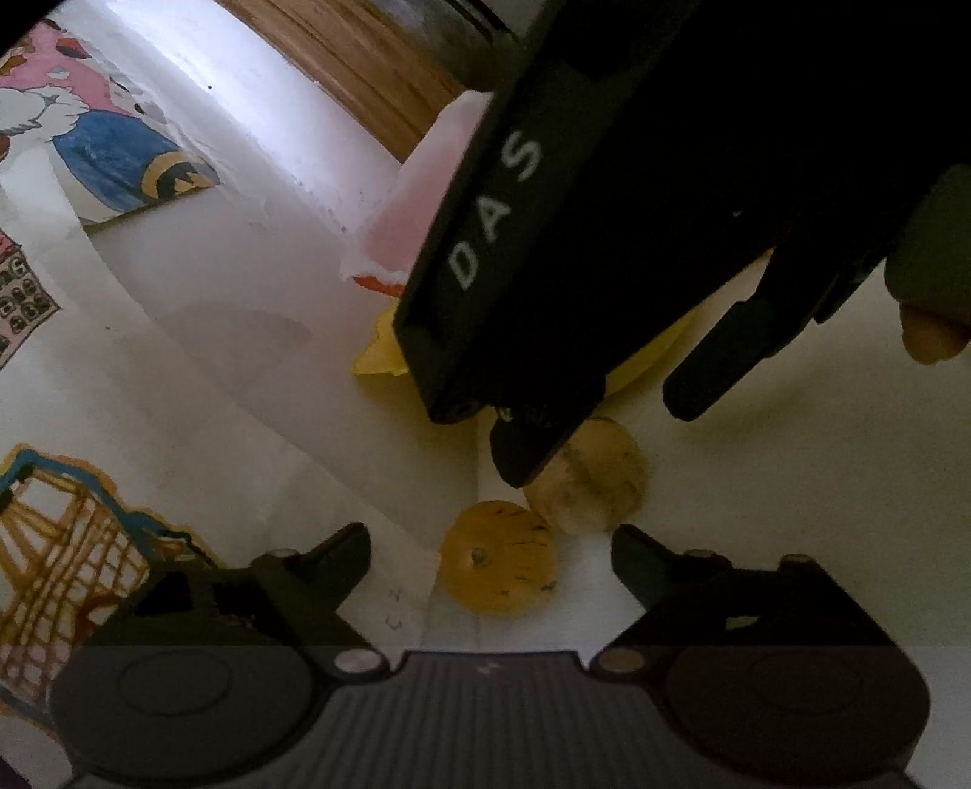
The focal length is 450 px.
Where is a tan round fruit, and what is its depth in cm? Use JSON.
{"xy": [497, 549], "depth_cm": 16.2}
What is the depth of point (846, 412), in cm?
12.6
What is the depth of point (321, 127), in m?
0.271
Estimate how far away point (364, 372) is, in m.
0.216
